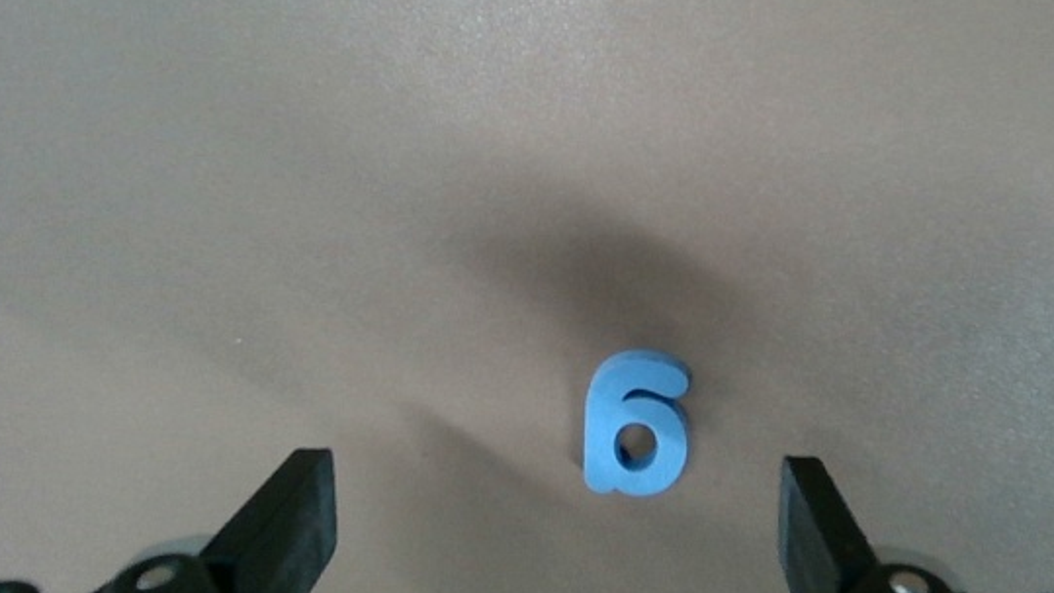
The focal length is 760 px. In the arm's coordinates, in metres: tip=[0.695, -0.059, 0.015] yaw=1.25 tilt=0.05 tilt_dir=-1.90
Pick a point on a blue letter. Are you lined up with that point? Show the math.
Blue letter: pixel (636, 382)
Going straight down, the gripper lands at: (568, 453)
Offset right in the image ~ 0.017 m
Offset up in the image ~ 0.019 m
Image right, in the arm's axes = (cos(yaw), sin(yaw)) = (cos(1.25), sin(1.25)) = (0.315, 0.949)
Image up, in the arm's axes = (-sin(yaw), cos(yaw)) = (-0.949, 0.315)
Move = offset right * image right + offset up * image up = 0.017 * (0.315, 0.949) + 0.019 * (-0.949, 0.315) = (-0.013, 0.022) m
Goal = tip + move = (0.695, -0.059) + (-0.013, 0.022) = (0.682, -0.037) m
Length of the move = sqrt((-0.013)**2 + 0.022**2) = 0.026 m
Lined up (within 0.02 m)? 0.026 >= 0.02, so no
